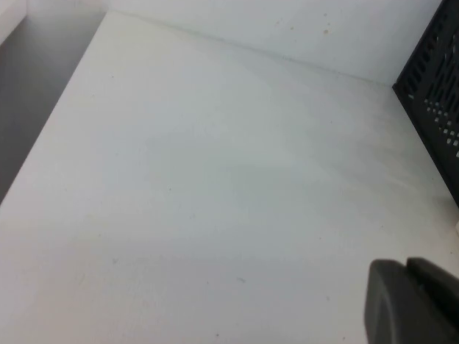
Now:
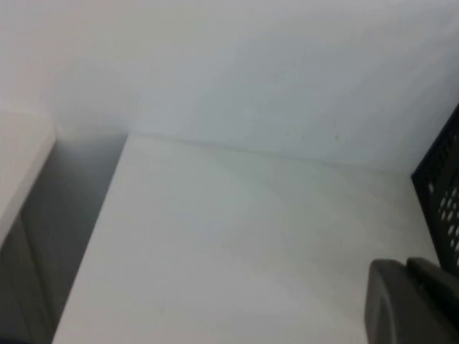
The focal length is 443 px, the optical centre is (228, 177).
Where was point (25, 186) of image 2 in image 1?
out of view
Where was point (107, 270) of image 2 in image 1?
[87, 97]
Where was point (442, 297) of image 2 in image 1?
on the gripper
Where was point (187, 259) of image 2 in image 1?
[176, 104]
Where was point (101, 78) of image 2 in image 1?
out of view
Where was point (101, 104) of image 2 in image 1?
out of view
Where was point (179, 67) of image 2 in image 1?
out of view
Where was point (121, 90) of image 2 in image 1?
out of view
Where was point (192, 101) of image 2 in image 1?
out of view
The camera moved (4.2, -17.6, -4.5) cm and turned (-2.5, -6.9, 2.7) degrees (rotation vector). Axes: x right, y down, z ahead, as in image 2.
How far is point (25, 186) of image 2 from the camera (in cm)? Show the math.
In image 1: out of view, so can't triangulate
Depth by eye ≈ 51.3 cm
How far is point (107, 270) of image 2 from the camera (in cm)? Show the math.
In image 1: (87, 97)
Lens distortion: small
Corrected for the turn = (87, 97) rotated by (2.5, 6.9, -2.7) degrees = (139, 85)
Parallax in y = 85 - 270 = -185 px
Pixels from centre = 85 - 177 = -92 px
Depth = (focal length × move down - pixels from centre × move ahead) / parallax = (443 × (-17.6) - (-92) × (-4.5)) / (-185) = (-7796.8 - 414) / (-185) = -8210.8 / (-185) = 44.4 cm
